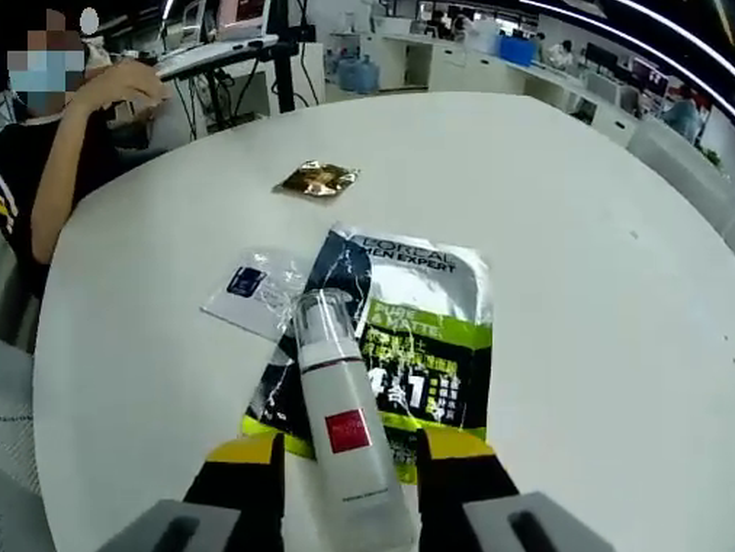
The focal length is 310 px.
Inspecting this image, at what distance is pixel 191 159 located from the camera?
32.9 centimetres

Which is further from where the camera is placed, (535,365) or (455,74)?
(455,74)

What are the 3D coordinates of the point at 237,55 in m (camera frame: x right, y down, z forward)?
(-0.183, -0.331, 0.334)

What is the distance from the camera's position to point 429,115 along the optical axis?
0.434m

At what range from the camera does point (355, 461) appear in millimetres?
94

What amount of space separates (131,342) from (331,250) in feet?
0.499

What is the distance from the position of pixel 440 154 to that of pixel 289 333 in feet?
0.890

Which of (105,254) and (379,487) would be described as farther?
(105,254)

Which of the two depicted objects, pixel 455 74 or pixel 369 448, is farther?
pixel 455 74

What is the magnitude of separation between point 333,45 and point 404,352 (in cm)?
418.6

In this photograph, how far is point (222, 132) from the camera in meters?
0.385

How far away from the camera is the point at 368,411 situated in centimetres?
10.8

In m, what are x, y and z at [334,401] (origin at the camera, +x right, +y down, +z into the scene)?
(-0.012, 0.048, 0.109)

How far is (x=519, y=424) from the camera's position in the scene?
0.131 metres

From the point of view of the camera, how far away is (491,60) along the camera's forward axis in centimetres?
177.2

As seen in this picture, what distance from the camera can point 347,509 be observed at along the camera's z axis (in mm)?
84

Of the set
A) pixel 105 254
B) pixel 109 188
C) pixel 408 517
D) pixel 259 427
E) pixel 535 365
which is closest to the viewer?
pixel 408 517

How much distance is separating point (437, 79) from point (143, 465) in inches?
117.31

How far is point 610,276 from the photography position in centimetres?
20.9

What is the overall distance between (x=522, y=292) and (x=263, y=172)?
263 millimetres

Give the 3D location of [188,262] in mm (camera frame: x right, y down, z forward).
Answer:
(-134, -12, 201)

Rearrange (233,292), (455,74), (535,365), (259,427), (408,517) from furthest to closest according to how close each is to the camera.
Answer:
(455,74) → (233,292) → (535,365) → (259,427) → (408,517)

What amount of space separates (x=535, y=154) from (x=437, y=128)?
0.481 feet
